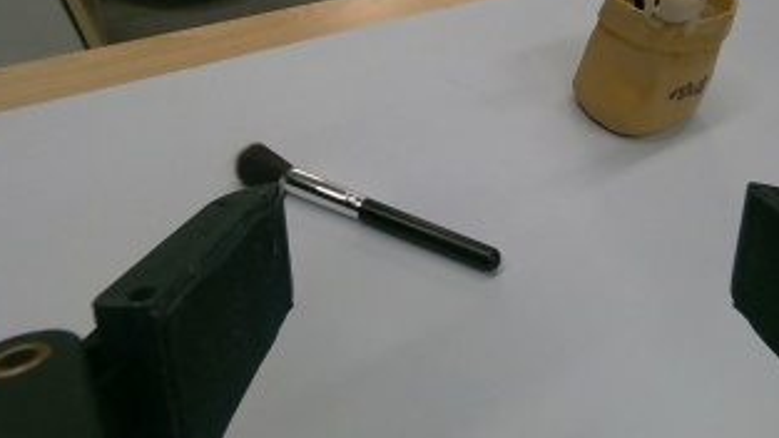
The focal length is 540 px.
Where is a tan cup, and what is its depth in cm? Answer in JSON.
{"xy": [648, 63], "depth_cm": 30.2}
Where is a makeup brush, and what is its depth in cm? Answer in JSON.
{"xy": [262, 167], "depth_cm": 28.3}
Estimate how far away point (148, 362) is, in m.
0.062
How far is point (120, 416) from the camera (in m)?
0.063
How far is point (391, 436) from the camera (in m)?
0.201
